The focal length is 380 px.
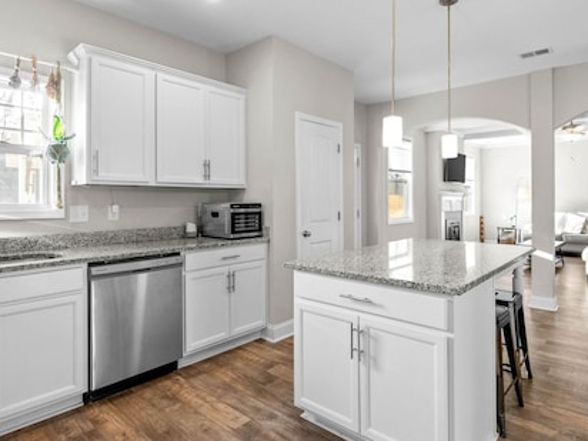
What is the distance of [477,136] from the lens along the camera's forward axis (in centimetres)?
819

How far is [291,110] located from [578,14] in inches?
99.0

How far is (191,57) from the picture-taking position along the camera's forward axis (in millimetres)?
3588

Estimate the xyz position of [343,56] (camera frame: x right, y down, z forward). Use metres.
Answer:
(0.52, -1.72, 3.88)

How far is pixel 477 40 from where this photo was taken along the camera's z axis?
11.2 feet

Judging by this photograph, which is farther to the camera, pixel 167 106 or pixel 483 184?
pixel 483 184

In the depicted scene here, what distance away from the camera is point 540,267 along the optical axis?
4.17 m

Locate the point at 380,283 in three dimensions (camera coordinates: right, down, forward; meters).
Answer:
(0.39, 0.28, 1.72)

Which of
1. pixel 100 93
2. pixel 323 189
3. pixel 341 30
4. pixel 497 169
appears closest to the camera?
pixel 100 93

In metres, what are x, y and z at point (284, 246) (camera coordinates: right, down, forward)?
(-0.07, 0.23, 3.55)

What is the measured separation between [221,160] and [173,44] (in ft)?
3.72

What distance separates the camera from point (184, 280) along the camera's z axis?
2920mm

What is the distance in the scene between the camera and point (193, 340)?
9.84ft

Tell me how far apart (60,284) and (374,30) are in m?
3.09

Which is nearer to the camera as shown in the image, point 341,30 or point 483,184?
point 341,30

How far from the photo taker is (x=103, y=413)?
2413 millimetres

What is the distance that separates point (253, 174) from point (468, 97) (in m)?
3.09

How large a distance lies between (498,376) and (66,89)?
340 centimetres

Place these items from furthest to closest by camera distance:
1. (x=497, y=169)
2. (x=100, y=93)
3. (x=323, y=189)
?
(x=497, y=169)
(x=323, y=189)
(x=100, y=93)

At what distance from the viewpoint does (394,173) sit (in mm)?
6524

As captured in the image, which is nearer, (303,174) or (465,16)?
(465,16)

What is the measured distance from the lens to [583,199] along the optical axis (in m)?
8.29

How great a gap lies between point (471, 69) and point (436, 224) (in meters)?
3.59
